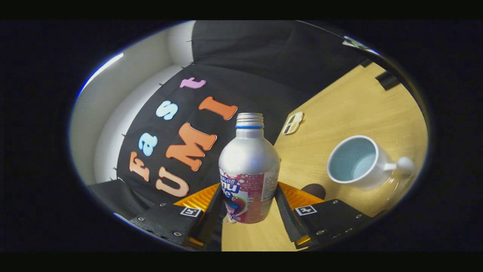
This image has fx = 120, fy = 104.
<question>How wide should I open the fingers to get around the bottle?</question>
<answer>2.2 inches</answer>
<question>How far from the camera would you say the bottle is?</question>
<answer>3.9 inches</answer>
